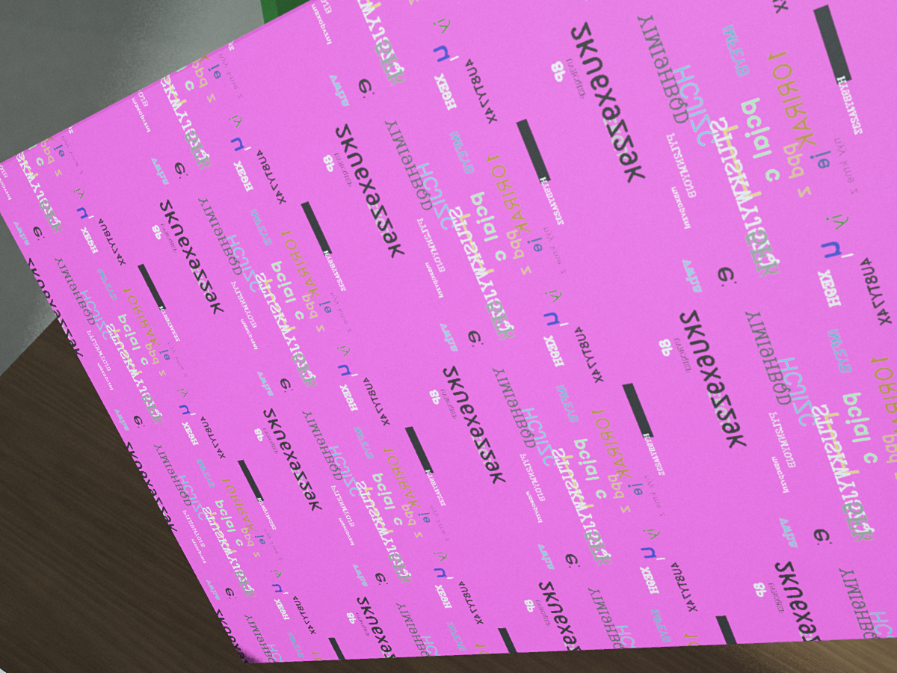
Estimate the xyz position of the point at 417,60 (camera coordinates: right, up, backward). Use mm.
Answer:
(-7, 63, -241)

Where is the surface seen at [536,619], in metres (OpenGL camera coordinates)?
(0.025, -0.079, -0.298)

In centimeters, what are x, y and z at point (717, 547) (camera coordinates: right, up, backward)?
(6.6, -5.2, -25.9)

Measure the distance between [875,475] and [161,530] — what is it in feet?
1.302

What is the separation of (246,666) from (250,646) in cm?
15.2

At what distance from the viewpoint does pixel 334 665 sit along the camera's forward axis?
1.664 ft

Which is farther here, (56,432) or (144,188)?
(56,432)

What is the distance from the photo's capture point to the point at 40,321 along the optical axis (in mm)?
1406

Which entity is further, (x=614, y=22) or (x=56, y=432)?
(x=56, y=432)

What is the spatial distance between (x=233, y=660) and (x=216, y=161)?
12.03 inches

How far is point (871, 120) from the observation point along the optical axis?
202 millimetres

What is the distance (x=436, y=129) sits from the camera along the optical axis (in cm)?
24.7

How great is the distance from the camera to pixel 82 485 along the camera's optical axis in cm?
55.3

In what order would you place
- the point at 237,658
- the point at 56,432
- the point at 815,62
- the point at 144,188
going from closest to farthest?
the point at 815,62 < the point at 144,188 < the point at 237,658 < the point at 56,432

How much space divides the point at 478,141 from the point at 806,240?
0.075m

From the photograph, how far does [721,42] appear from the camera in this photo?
209 millimetres

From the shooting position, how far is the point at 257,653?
0.365m

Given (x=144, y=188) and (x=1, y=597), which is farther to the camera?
(x=1, y=597)

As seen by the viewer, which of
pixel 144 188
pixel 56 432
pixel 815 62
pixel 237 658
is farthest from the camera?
pixel 56 432

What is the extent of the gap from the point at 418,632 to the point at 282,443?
0.071 m

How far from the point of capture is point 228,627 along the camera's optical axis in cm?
36.7

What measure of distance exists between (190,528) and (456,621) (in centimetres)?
9.9

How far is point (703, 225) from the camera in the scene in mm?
226
